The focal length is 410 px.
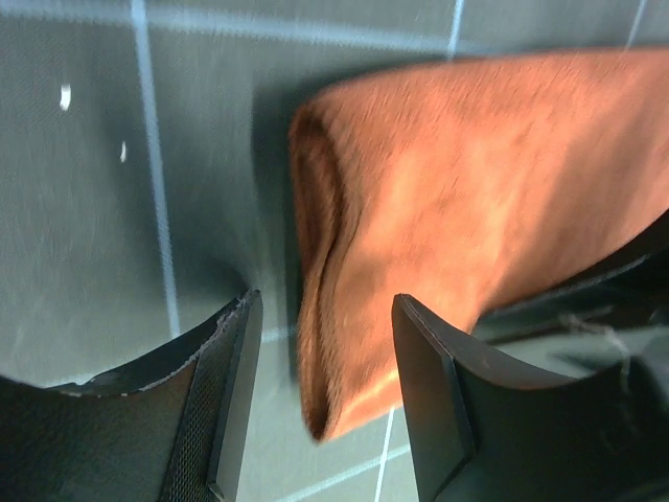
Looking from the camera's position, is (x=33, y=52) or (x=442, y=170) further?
(x=442, y=170)

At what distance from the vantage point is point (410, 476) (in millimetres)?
263

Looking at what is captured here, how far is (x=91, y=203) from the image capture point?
0.374ft

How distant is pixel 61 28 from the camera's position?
96 millimetres

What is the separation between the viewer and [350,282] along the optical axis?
0.499ft

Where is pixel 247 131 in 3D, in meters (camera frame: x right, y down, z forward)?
(-0.027, -0.038, 0.126)

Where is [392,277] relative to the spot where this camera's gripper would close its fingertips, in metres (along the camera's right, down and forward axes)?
(0.026, -0.009, 0.015)

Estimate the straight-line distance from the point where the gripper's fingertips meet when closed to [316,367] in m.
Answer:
0.030

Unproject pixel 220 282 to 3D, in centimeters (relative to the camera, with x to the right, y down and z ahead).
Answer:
(-4.0, 1.0, 14.3)

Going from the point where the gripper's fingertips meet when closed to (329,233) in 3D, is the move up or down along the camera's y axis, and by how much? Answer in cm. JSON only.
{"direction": "up", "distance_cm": 2.5}

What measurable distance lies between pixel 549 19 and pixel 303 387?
17.9cm

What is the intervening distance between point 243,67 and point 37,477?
109 millimetres

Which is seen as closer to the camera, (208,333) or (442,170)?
(208,333)

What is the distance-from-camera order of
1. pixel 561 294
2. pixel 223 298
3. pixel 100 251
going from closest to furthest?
pixel 100 251 < pixel 223 298 < pixel 561 294

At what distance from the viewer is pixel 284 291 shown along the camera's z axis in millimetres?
157

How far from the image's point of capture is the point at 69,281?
0.120 m

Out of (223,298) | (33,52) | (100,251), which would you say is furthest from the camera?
(223,298)

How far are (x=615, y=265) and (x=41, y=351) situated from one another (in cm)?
22.9

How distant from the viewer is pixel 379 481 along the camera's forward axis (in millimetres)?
246

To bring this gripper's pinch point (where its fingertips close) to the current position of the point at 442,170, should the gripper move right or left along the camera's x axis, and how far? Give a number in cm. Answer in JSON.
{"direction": "right", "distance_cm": 4.3}

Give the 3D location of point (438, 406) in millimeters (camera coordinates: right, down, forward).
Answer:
(22, 33, 88)

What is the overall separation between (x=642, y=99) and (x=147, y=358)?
0.247m

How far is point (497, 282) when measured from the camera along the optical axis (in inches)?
7.95

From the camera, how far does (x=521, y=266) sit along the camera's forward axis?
0.207 metres

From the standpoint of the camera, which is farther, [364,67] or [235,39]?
[364,67]

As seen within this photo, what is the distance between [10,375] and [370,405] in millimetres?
129

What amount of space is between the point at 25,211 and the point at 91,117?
0.031m
